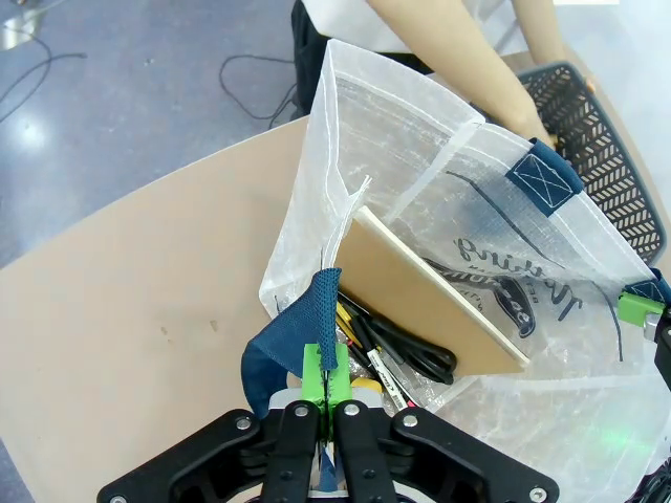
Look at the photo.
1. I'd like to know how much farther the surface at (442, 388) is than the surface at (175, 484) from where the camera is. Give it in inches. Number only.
13.5
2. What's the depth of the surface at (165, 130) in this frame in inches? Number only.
52.1
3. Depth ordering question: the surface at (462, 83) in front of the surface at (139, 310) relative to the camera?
Yep
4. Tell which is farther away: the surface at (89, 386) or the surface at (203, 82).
surface at (203, 82)
